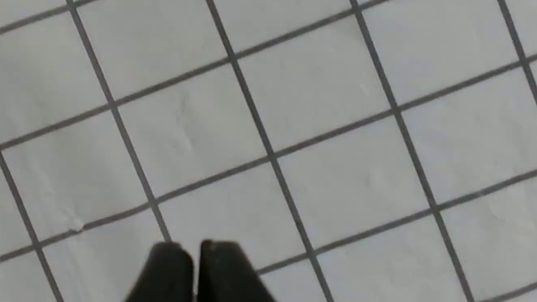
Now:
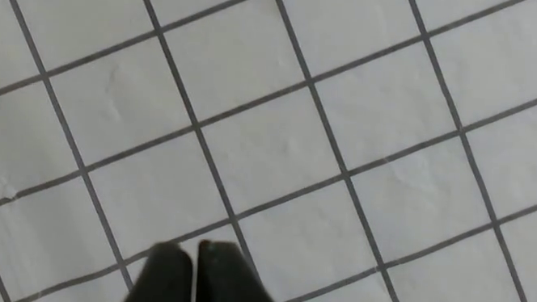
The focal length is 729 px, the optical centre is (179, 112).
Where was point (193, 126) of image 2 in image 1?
[269, 156]
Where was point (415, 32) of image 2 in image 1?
[513, 58]
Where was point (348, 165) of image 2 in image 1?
[438, 198]
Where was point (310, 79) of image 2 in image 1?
[396, 107]
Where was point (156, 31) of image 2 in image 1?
[229, 58]
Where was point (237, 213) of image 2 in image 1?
[315, 248]
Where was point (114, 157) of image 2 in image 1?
[184, 188]
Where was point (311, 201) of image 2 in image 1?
[396, 238]
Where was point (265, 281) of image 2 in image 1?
out of view
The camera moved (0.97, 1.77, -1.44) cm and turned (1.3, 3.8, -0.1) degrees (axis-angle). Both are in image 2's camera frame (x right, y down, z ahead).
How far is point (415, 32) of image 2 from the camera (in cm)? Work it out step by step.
In image 1: (513, 58)
Lens distortion: small
With the camera's turn undone = (513, 58) rotated by (-1.3, -3.8, 0.1) degrees = (456, 76)
Disparity in y = 76 - 32 = 44 px
Pixels from centre = 76 - 112 = -36 px
Depth = (focal length * move down - pixels from centre * move ahead) / disparity = (729 * 1.77 - (-36) * (-1.44)) / 44 = (1290.33 - 51.84) / 44 = 1238.49 / 44 = 28.1 cm
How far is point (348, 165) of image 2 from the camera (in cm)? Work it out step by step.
In image 1: (438, 198)
Lens distortion: small
With the camera's turn undone = (438, 198) rotated by (-1.3, -3.8, 0.1) degrees = (385, 213)
Disparity in y = 213 - 165 = 48 px
Pixels from centre = 213 - 112 = 101 px
Depth = (focal length * move down - pixels from centre * move ahead) / disparity = (729 * 1.77 - 101 * (-1.44)) / 48 = (1290.33 - (-145.44)) / 48 = 1435.77 / 48 = 29.9 cm
